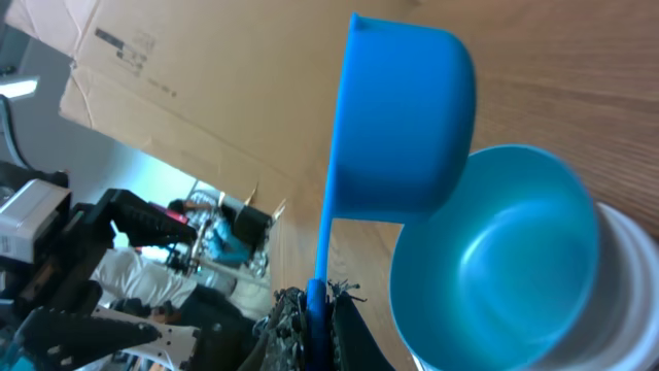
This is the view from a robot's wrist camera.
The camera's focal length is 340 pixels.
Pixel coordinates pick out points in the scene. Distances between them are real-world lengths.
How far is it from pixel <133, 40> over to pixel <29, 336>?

85.0 cm

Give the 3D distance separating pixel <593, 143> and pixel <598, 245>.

18.5 cm

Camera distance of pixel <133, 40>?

86.0 cm

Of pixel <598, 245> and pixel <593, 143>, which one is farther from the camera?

pixel <593, 143>

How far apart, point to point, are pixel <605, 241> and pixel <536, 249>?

9.1 cm

